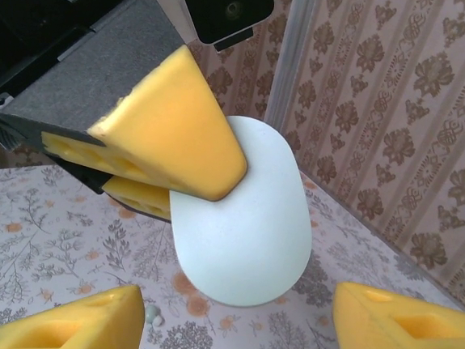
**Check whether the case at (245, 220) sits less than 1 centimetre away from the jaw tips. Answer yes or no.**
No.

